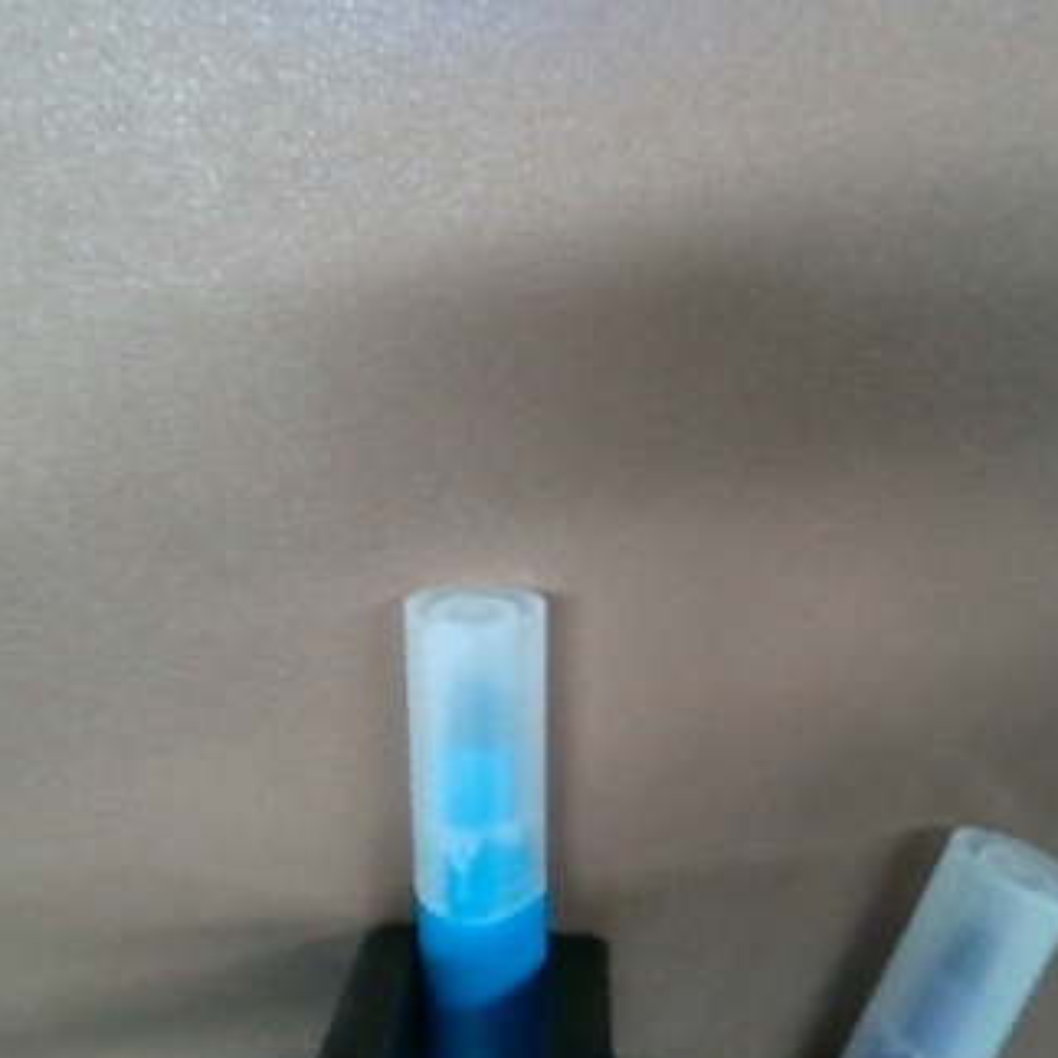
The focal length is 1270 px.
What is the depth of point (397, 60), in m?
0.129
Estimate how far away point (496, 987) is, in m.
0.146
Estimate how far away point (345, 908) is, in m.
0.156
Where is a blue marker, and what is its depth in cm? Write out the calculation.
Location: (476, 640)
Opposite edges: (424, 961), (542, 961)
Apparent size = 542 − 424 = 118 px
Real size ≈ 1.4 cm
Distance = focal length × real size / apparent size = 1270 × 1.4 / 118 = 15.1 cm
